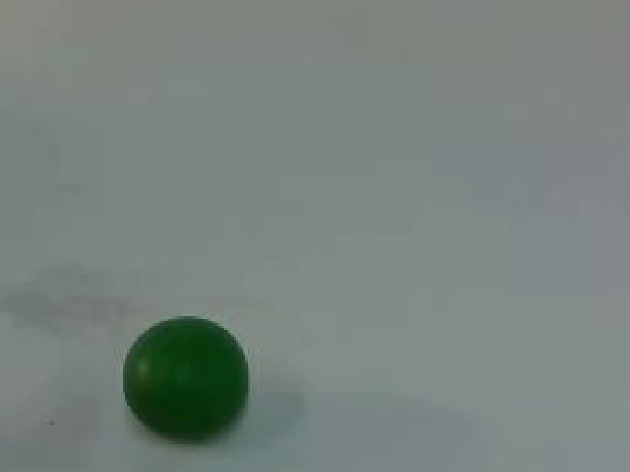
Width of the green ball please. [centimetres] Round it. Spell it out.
Four centimetres.
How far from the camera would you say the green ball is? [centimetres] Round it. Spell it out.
Forty-eight centimetres.
